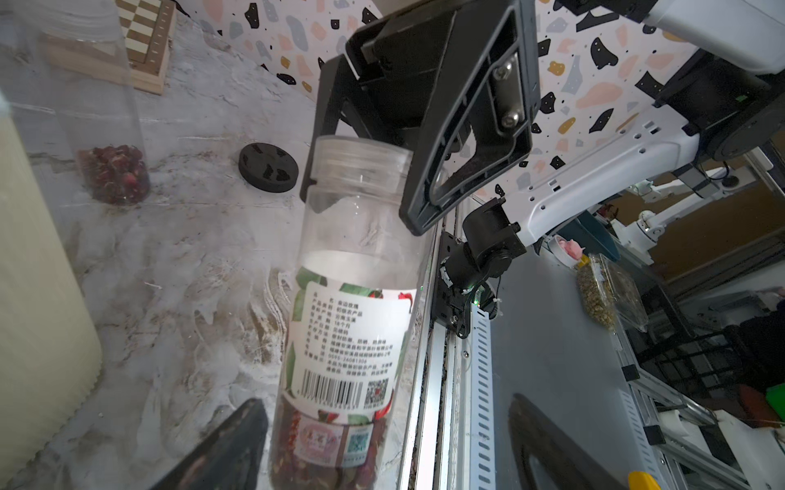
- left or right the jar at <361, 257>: left
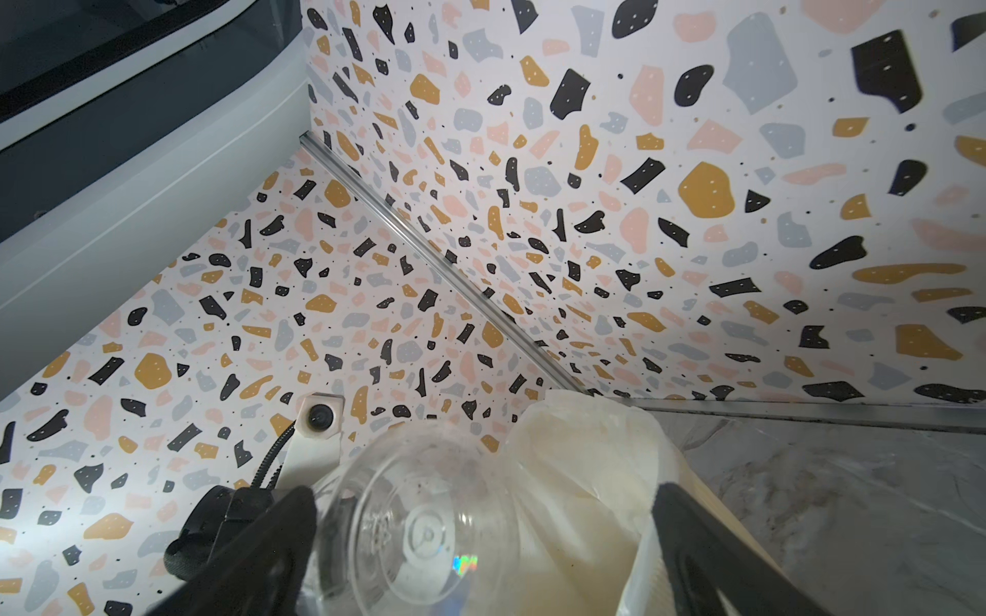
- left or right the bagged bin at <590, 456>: right
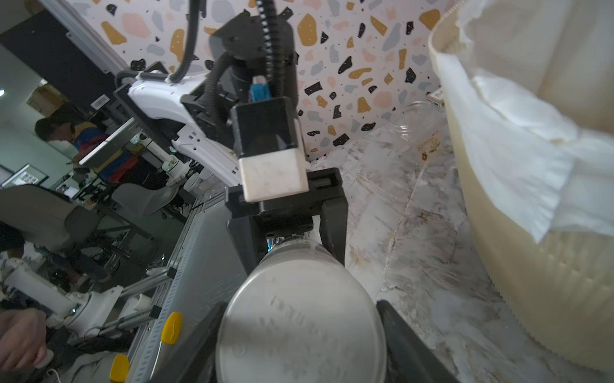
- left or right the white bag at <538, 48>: right
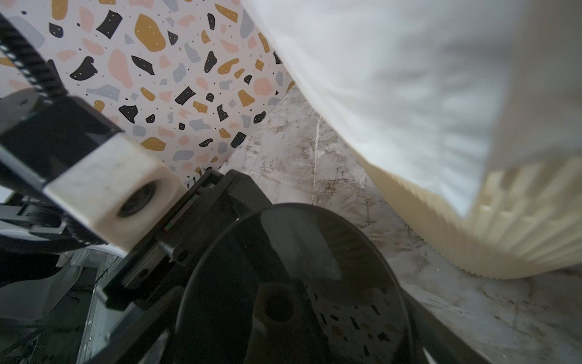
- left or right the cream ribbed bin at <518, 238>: right
